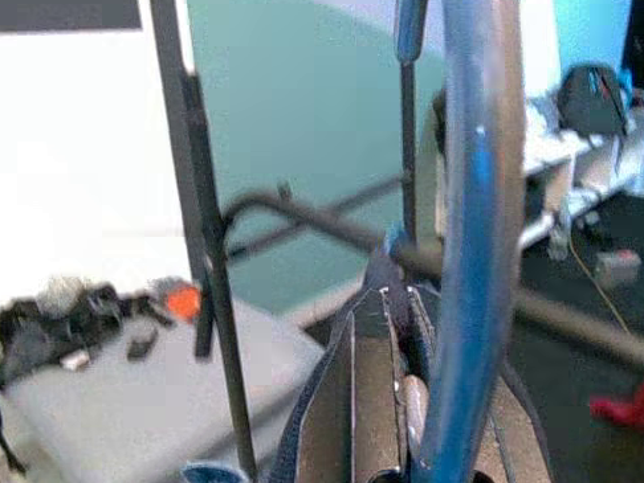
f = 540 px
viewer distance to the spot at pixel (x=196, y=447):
926 mm
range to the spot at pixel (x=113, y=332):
1192 mm
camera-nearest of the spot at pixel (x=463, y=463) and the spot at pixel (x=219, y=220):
the spot at pixel (x=463, y=463)
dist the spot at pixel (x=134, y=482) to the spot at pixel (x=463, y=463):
934 mm
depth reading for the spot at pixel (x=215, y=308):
587 mm
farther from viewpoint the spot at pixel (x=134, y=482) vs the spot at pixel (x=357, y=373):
the spot at pixel (x=134, y=482)
